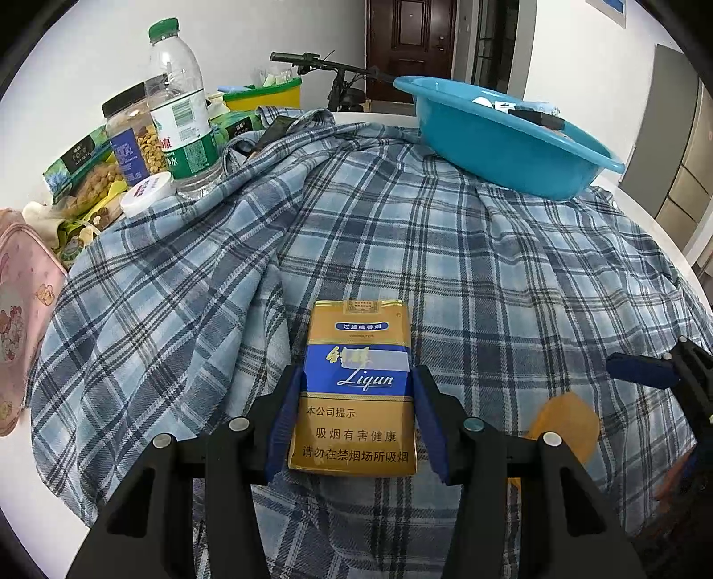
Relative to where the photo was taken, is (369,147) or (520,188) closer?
(520,188)

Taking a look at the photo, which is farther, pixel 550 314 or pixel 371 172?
pixel 371 172

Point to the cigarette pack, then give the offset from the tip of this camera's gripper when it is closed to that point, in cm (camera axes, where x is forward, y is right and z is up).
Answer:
[357, 388], offset (-2.0, 0.1, -0.2)

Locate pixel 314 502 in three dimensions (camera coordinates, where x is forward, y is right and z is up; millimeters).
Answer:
(102, -19, -94)

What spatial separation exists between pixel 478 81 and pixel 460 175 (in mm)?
2890

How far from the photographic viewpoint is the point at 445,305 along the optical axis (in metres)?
0.171

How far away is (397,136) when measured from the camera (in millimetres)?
305

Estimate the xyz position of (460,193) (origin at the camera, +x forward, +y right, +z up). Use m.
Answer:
(0.261, 0.111, 0.115)

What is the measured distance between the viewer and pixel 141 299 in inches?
6.65

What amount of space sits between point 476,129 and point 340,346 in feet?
0.833

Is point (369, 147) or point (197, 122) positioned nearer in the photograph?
point (197, 122)

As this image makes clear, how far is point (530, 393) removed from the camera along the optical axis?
0.132 m

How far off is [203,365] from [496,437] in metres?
0.141

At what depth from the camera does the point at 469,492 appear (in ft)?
0.164

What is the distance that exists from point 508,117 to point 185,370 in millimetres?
314

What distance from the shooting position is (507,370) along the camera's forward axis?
0.465 feet

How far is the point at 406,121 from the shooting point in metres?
0.438

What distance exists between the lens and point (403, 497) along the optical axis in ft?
0.337
